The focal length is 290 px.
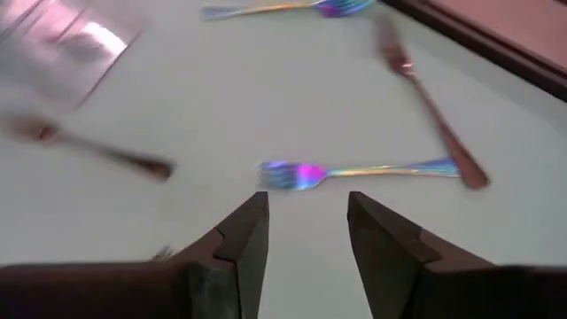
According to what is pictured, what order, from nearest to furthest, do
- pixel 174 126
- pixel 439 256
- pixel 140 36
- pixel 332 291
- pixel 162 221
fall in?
pixel 439 256 < pixel 332 291 < pixel 162 221 < pixel 174 126 < pixel 140 36

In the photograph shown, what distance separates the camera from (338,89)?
12.19 inches

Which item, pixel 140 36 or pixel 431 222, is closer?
pixel 431 222

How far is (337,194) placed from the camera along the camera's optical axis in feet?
0.926

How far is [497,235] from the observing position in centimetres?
25.9

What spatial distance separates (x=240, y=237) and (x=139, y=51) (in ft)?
1.147

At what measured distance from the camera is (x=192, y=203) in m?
0.292

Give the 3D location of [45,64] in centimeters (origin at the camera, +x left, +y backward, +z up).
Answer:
(28.9, -35.0, 11.7)

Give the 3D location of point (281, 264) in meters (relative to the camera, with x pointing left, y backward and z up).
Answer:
(0.000, -0.270, -0.098)

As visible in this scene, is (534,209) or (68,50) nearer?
(534,209)

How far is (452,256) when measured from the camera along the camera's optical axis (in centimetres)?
6.0

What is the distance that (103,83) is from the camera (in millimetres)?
336

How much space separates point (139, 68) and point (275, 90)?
16.6 centimetres

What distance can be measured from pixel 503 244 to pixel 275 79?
27.1cm

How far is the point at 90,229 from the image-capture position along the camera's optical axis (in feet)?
0.962

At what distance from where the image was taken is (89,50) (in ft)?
1.145

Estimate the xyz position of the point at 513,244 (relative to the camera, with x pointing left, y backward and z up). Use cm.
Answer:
(-20.7, -25.6, -7.6)

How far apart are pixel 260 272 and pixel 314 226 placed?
19.9 centimetres

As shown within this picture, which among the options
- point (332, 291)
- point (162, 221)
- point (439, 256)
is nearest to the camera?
point (439, 256)

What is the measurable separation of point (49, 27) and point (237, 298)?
1.511ft

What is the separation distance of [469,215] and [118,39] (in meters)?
0.433

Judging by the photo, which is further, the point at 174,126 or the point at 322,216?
the point at 174,126

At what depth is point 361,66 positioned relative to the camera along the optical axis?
1.032 ft
